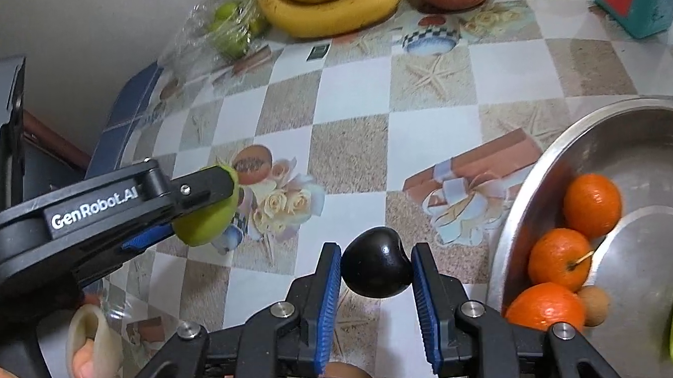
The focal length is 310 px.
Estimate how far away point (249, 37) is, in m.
0.34
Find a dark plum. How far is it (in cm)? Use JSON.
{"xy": [377, 270], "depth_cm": 11.3}
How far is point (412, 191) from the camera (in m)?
0.20
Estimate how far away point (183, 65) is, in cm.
37.4
